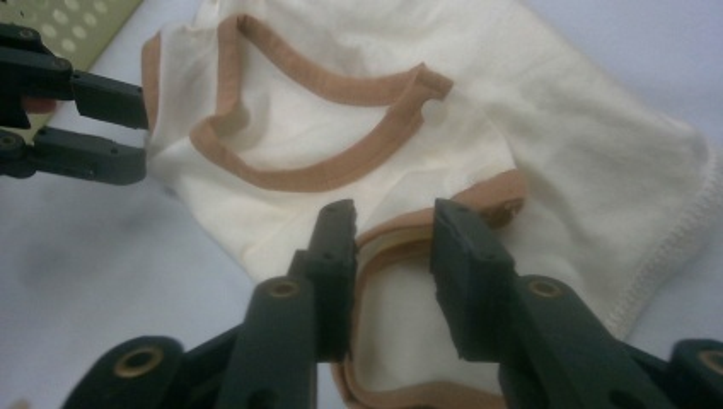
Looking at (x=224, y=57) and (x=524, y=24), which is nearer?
(x=524, y=24)

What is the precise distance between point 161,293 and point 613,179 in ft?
0.617

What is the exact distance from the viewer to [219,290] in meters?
0.165

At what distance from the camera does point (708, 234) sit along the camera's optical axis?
10.1 cm

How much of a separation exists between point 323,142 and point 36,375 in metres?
0.192

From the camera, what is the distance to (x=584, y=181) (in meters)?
0.094

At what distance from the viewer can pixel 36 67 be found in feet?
0.588

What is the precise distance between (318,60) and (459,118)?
88 mm

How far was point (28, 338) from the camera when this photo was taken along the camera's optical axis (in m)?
0.206

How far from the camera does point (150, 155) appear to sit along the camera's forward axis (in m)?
0.171

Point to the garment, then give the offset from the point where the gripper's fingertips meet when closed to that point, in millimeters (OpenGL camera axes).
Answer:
(553, 128), offset (42, 27, 15)

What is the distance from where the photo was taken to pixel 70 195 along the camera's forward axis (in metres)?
0.254

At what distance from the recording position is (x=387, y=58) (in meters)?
0.153

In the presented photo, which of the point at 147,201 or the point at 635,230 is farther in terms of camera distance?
the point at 147,201

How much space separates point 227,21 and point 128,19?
0.245 meters

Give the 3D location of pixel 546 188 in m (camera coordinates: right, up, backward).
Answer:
(0.049, 0.004, -0.097)

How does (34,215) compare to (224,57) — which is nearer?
(224,57)

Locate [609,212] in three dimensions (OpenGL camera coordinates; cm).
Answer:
(6.1, -0.2, -9.1)
